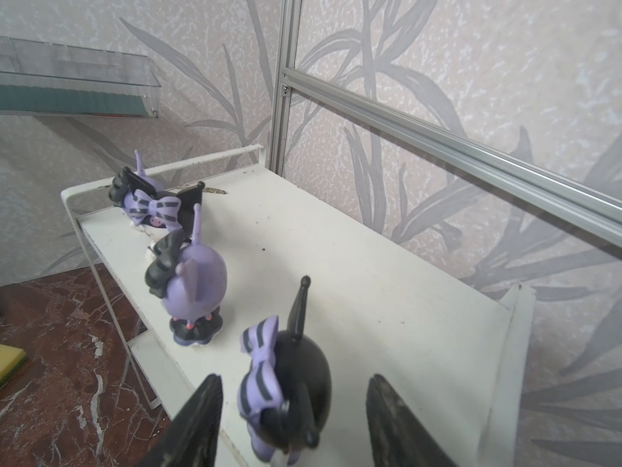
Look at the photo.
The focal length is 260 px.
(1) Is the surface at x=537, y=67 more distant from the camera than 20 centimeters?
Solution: yep
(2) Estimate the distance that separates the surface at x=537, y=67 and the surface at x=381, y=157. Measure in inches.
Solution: Around 9 inches.
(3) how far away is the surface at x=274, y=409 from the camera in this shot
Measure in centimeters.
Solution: I'd say 8 centimeters.
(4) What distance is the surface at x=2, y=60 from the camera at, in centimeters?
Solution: Close to 39 centimeters.
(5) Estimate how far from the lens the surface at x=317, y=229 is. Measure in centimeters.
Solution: It's roughly 25 centimeters from the lens.
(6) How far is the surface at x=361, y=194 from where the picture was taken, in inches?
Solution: Approximately 22 inches.
